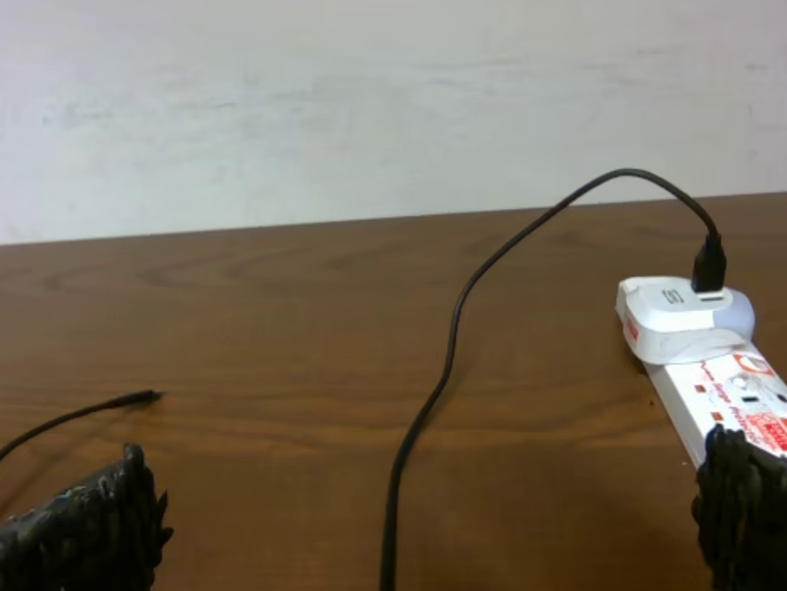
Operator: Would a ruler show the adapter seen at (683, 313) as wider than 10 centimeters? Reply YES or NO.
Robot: NO
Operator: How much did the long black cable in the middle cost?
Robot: Can't tell from the photo
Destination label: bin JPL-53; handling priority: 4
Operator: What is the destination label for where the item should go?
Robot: The item should go to bin JPL-53.
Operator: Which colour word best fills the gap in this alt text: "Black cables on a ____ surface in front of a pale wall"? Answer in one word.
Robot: Brown
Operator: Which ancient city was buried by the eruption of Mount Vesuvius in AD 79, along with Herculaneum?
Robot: Pompeii
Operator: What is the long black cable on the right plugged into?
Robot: It is plugged into the white adapter that sits on the end of the power strip.
